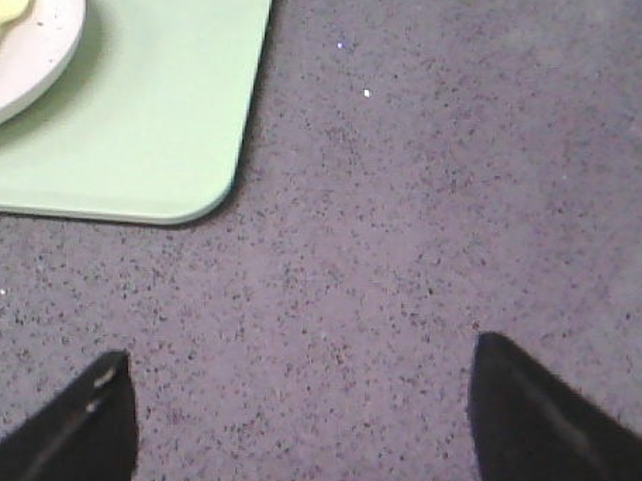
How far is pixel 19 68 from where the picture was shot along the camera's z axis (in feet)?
1.439

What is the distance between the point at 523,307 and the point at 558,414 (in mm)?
267

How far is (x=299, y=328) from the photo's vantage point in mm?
338

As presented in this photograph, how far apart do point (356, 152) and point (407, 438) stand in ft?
0.550

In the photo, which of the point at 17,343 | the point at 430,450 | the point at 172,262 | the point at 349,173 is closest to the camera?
the point at 430,450

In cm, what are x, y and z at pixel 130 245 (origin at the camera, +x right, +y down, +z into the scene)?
(-10.1, 0.3, 36.5)

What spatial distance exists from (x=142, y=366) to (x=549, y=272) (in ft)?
0.676

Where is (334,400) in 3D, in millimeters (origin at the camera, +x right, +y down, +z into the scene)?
(6, 72, 318)

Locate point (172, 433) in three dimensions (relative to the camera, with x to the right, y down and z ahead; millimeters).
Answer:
(-65, 85, 308)

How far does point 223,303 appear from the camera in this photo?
13.60 inches

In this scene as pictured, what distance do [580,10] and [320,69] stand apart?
0.619ft

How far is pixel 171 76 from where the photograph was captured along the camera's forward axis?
437 mm

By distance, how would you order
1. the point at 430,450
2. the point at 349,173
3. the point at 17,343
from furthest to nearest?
the point at 349,173
the point at 17,343
the point at 430,450

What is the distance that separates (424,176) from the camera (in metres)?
0.394

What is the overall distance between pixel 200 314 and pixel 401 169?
0.465 feet

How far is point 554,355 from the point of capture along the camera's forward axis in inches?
13.07

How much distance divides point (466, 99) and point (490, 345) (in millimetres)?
341

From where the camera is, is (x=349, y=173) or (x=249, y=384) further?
(x=349, y=173)

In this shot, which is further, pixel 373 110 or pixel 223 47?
pixel 223 47

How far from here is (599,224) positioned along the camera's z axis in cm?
37.5

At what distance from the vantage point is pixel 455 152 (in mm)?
404

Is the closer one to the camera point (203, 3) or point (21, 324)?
point (21, 324)

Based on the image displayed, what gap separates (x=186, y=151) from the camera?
15.75 inches
